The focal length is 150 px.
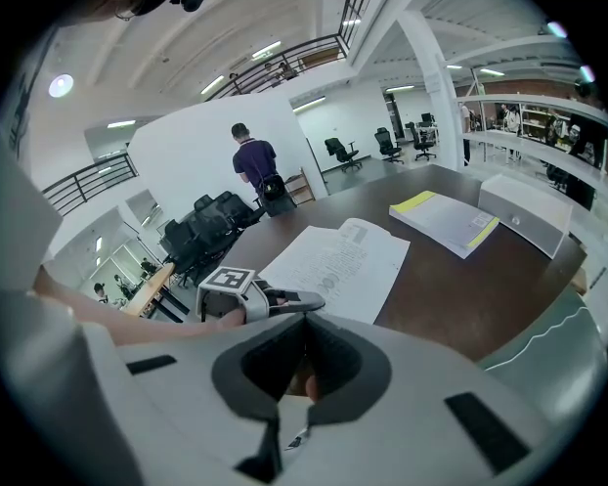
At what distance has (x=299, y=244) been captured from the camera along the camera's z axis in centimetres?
49.4

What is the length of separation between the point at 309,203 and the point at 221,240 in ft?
6.94

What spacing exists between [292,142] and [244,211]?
149.1 cm

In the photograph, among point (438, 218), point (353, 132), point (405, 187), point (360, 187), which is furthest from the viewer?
point (353, 132)

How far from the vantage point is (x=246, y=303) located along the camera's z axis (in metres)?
0.16

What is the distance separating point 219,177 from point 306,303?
3105mm

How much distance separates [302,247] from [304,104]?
5082 mm

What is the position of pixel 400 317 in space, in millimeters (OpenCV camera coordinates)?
(158, 123, 203)

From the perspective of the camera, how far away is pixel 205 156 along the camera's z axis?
7.413 feet

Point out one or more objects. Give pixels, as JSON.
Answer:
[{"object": "person", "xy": [252, 165]}]

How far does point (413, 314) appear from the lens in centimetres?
19.5

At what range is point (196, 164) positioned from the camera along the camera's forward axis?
2320 millimetres

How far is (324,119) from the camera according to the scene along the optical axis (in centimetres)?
374.1

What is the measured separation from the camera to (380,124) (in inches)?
143.06

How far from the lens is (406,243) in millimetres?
309

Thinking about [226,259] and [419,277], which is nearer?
[419,277]

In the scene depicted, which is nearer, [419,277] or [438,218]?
[419,277]

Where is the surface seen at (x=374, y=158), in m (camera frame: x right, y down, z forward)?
(2.360, -2.810, 4.258)
